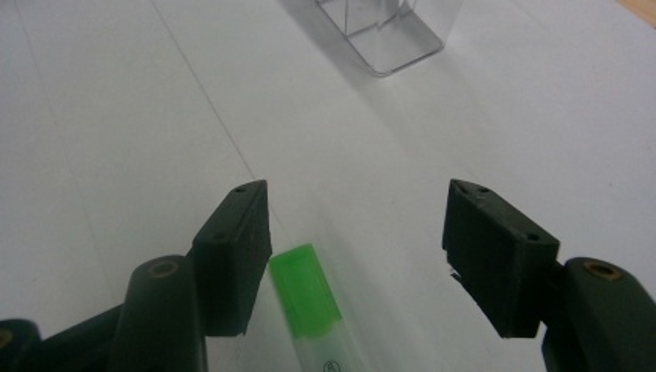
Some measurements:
- measured depth of the point at (x=291, y=157): 20.4 centimeters
- the point at (x=246, y=36) distance from viewpoint: 24.4 centimeters
- point-to-point distance the point at (x=539, y=161)–the point at (x=440, y=121): 6.4 centimeters
- the point at (x=23, y=140) camera distance: 21.0 centimeters
- depth margin the point at (x=464, y=31) over the point at (x=539, y=161): 4.3 centimeters
- greater camera distance (the point at (x=515, y=320), the point at (x=440, y=121)): The point at (x=440, y=121)
- the point at (x=464, y=31) distance from the point at (x=291, y=157): 16.1 centimeters
